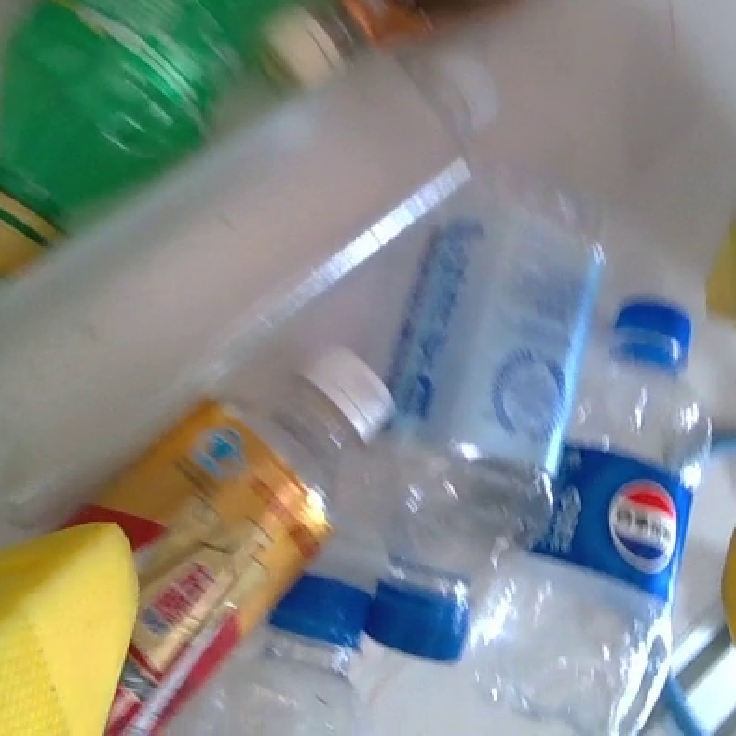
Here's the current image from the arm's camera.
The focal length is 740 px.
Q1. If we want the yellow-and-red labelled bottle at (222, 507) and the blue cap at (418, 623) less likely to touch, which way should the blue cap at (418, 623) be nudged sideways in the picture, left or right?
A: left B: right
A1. B

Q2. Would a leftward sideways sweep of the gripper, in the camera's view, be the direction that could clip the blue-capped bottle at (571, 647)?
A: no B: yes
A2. A

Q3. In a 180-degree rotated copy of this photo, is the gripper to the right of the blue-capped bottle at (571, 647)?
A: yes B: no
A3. A

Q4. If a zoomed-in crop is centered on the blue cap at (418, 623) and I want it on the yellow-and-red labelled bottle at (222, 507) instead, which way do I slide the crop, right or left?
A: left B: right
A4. A

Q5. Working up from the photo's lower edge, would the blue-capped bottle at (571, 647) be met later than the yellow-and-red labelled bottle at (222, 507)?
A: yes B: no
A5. B

